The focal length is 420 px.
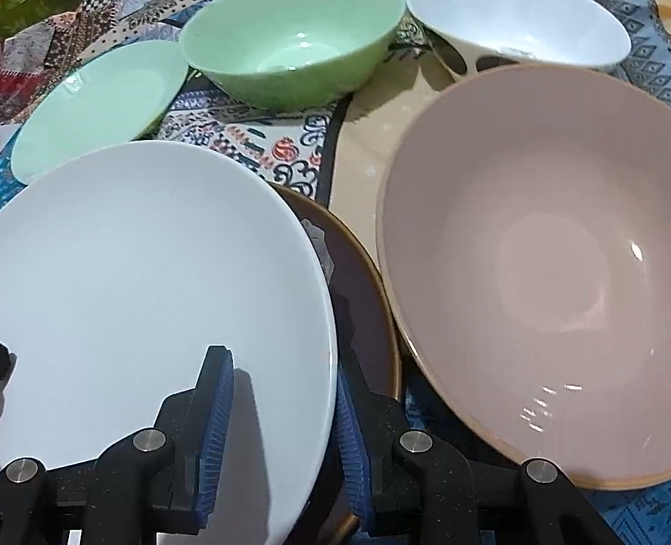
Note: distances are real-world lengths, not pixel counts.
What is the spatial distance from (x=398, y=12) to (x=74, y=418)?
0.258 metres

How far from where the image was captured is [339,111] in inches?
9.06

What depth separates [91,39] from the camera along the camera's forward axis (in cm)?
77.6

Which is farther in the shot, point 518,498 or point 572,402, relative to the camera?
point 572,402

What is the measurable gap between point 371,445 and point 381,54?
20.6cm

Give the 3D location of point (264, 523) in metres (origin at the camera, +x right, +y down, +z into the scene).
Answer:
(-0.016, 0.065, 0.094)

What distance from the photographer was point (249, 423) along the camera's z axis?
11.4cm

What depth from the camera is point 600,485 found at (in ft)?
0.265

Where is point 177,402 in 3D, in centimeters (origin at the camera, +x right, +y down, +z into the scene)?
(-3.5, 3.0, 8.7)

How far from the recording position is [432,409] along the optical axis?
5.53 inches

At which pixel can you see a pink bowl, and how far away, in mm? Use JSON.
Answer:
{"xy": [572, 272], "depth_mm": 160}

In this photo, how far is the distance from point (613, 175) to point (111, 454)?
20.6 centimetres

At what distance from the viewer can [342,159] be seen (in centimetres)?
20.0

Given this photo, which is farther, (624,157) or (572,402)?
(624,157)

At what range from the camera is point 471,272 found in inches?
6.54

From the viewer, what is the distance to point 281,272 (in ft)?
0.416

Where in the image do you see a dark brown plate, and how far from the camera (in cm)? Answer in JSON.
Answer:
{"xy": [367, 313], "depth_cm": 14.3}

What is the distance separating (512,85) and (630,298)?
101 millimetres
